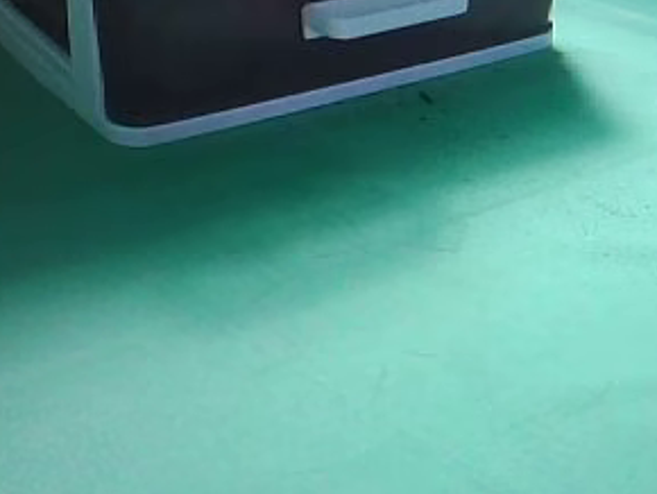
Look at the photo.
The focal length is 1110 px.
So how far away from us is the spot at 485,257 in this picture? [meters] No need to be exact.
About 0.57 metres.
The spot at 175,107 closer than the spot at 440,304?
no
Of the spot at 617,225 and the spot at 427,325, which is a longer way from the camera?
The spot at 617,225 lies farther out.
Guess how far the spot at 137,7 is from the lens. [meters] No need to be exact.
Roughly 0.61 metres from the viewpoint.
0.4 metres — is the spot at 128,100 closer than that to the camera?
no
dist the spot at 617,225 to the spot at 485,257? [meters] No need to be exact.
approx 0.09 metres
